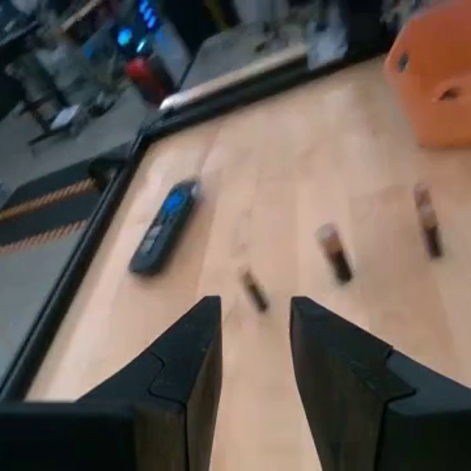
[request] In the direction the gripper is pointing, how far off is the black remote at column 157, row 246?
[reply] 29.7 centimetres
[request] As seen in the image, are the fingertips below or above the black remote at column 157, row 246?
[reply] below
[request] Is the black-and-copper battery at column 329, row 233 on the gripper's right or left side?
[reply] right
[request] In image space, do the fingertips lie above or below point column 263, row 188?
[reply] below
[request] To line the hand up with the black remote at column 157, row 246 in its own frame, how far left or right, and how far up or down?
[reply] 7.9 centimetres left / 9.5 centimetres down
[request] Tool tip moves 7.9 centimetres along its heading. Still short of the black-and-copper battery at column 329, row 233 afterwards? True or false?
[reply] true
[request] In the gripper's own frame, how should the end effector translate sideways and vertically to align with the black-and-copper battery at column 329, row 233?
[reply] 6.0 centimetres right / 3.9 centimetres down
